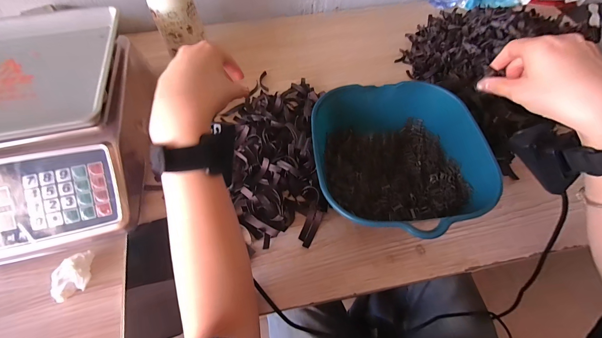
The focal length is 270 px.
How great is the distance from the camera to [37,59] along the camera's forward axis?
0.519 metres

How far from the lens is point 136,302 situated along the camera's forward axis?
1.075ft

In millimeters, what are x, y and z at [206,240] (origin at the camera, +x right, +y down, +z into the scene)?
(-82, 62, 234)

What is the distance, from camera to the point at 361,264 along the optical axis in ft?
1.119

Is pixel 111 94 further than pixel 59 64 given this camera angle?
No

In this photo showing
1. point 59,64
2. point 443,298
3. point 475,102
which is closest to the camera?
point 475,102

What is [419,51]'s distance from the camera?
0.544 m

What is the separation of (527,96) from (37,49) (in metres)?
0.788

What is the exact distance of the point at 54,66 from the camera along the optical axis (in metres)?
0.546

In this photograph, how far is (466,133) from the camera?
1.181 ft

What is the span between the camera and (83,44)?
58.2 centimetres

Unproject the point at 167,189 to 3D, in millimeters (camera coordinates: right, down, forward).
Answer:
(-115, 18, 232)

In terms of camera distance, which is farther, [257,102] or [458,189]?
[257,102]

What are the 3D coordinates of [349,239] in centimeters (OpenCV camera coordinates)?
(6.4, 9.3, 35.4)

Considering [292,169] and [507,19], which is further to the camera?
[507,19]

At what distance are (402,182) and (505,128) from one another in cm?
20.1

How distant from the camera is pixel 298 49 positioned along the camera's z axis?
0.693 metres

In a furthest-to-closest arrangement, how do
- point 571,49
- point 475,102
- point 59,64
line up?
1. point 59,64
2. point 475,102
3. point 571,49

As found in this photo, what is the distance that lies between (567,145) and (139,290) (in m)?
0.487

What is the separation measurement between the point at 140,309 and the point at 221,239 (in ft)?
0.605

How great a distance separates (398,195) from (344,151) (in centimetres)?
10.6

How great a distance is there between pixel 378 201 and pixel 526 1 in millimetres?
700

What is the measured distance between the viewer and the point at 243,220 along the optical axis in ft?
1.169
